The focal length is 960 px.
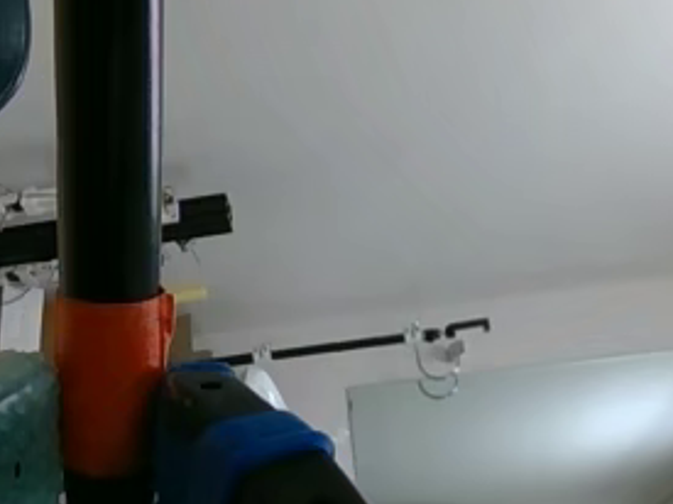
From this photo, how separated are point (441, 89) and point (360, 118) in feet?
0.543

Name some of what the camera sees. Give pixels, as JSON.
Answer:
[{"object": "rod", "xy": [106, 81]}]

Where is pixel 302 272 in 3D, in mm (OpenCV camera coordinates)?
(-92, 56, 2477)

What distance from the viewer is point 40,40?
1655mm

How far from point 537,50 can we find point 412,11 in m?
0.276

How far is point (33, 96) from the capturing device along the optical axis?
178.9 cm

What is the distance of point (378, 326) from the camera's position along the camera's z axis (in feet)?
8.947

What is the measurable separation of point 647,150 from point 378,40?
2.460ft

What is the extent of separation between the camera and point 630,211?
2.441 m

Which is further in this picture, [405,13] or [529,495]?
[529,495]

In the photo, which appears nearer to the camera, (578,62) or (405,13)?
(405,13)

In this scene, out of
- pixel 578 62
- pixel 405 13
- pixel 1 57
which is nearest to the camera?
pixel 1 57

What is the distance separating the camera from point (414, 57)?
186.4 cm

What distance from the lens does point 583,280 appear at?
8.902 ft

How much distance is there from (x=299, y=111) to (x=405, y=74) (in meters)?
0.212

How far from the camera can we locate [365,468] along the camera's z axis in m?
2.614

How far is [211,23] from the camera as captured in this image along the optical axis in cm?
171.1

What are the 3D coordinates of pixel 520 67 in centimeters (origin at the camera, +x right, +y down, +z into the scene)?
(33.9, -34.3, 193.2)
